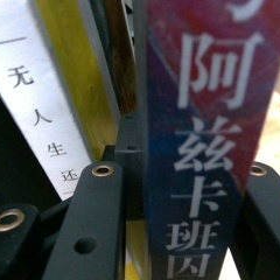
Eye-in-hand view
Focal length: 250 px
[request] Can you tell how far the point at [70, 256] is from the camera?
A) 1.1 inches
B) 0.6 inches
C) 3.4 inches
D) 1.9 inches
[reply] D)
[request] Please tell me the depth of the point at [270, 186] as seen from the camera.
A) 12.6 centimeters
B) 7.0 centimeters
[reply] B)
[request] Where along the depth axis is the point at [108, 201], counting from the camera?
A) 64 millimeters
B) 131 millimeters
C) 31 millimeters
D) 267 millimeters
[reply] A)
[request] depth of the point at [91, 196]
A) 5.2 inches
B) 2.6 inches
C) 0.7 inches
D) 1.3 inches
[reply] B)
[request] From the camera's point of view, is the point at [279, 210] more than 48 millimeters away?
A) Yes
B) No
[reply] A)
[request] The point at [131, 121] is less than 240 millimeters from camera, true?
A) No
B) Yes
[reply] B)
